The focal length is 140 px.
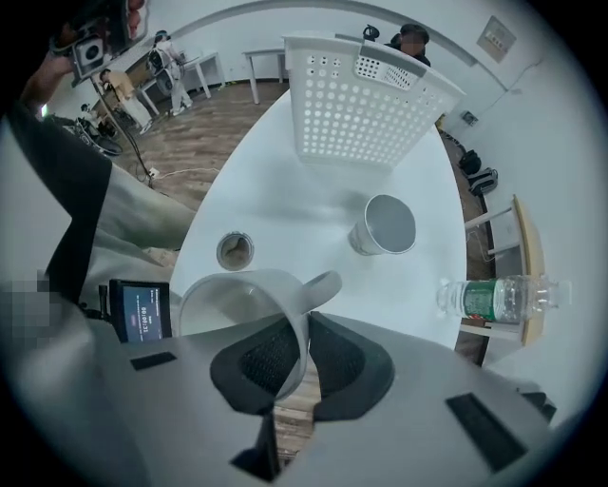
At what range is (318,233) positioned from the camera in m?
0.254

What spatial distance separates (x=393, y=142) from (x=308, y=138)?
0.497ft

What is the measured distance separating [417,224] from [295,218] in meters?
0.264

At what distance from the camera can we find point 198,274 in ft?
0.751

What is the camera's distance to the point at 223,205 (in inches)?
10.11

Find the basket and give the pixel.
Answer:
[366,106]

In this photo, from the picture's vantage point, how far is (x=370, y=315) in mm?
219

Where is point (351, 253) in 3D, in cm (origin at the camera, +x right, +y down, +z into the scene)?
(8.2, 1.8, 24.7)

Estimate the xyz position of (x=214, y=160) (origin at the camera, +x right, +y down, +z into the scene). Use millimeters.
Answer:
(-910, -828, 1178)

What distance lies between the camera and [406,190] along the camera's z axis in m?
0.289

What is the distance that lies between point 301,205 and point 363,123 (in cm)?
17.5

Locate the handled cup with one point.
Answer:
(233, 296)

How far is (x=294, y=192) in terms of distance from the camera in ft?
0.880

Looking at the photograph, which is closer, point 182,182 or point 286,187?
point 286,187

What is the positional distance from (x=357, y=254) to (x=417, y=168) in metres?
0.324

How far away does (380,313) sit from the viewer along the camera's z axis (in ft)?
0.722

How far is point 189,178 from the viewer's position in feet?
3.664

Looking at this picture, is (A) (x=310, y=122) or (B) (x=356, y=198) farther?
(B) (x=356, y=198)

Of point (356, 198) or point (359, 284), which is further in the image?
point (356, 198)
